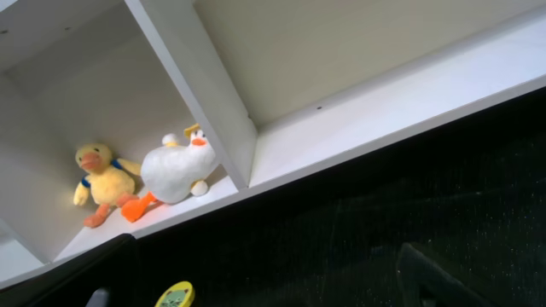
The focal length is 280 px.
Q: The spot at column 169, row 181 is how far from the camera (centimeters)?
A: 35.0
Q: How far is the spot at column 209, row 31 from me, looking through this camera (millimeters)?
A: 425
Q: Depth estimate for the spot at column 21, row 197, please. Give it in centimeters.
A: 38.6
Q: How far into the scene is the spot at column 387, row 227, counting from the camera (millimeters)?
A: 306
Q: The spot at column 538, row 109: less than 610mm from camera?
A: Yep
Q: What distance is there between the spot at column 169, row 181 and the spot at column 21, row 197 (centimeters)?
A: 22.4
